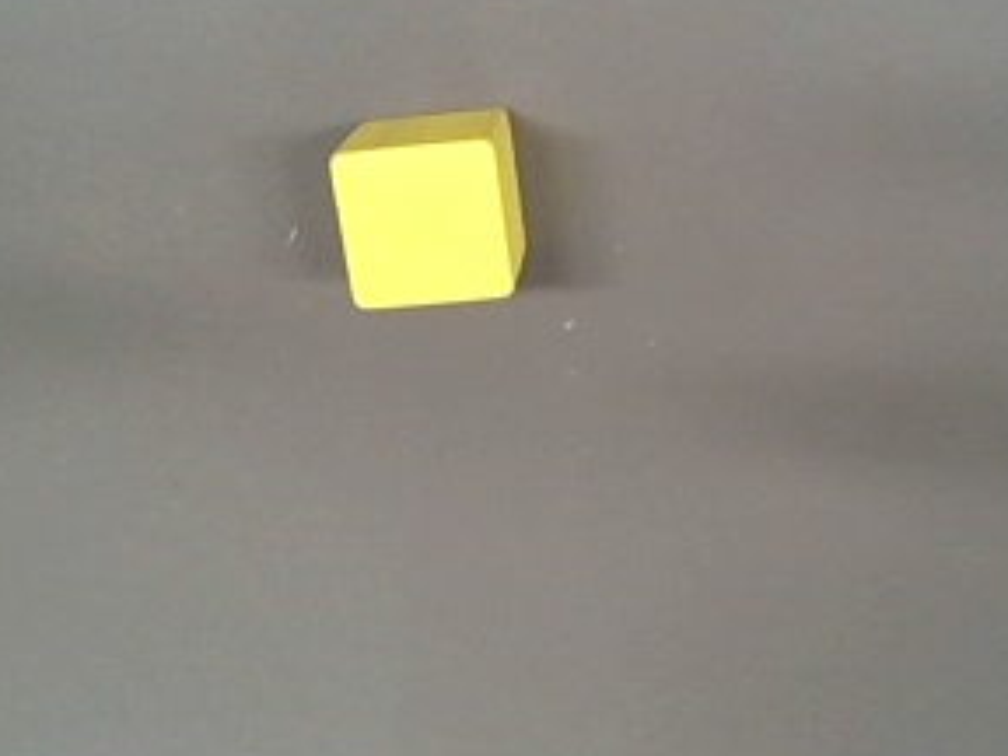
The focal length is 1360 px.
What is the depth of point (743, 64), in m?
0.43
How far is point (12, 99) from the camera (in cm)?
45.1
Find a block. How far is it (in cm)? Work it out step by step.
Pixel: (432, 211)
Opposite edges: (418, 118), (439, 306)
Size in the image = √((439 - 418)² + (306 - 118)²) = 189 px
Actual size ≈ 5.8 cm
Distance from the camera = focal length · actual size / size in the image = 1360 · 5.8 / 189 = 41.7 cm
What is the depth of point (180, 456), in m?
0.49
